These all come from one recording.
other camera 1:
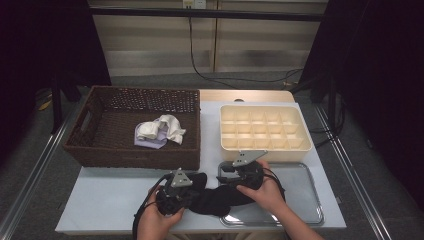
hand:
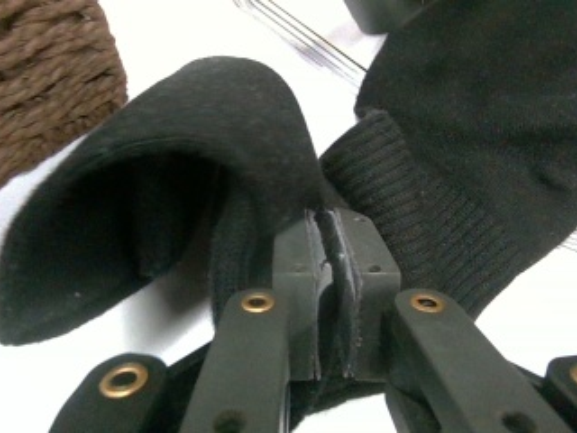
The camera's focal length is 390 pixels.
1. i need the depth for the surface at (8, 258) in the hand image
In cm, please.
6.8
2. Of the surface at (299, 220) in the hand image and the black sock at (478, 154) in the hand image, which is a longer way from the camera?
black sock at (478, 154) in the hand image
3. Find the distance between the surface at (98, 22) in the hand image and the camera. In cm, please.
11.0
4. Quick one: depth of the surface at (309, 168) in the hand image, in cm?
9.3
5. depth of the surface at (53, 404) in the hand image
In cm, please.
10.1
